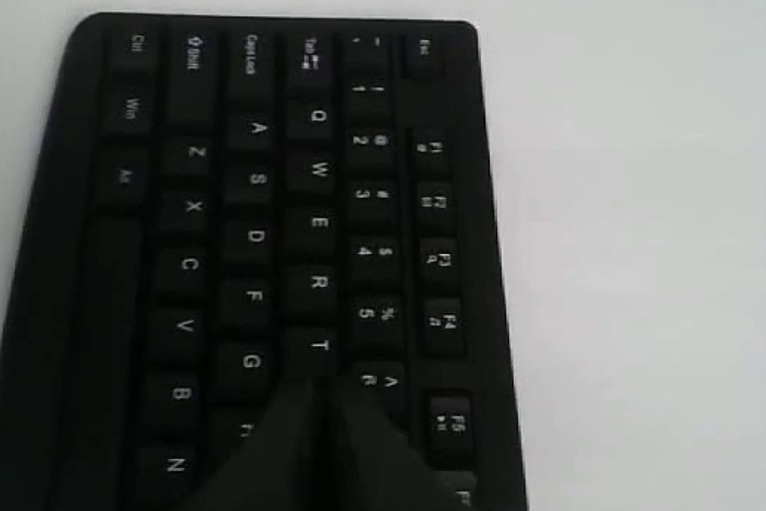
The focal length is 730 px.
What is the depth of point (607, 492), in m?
0.211
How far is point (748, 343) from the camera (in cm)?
23.2
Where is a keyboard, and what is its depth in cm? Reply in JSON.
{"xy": [262, 207], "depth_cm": 21.7}
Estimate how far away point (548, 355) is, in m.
0.224
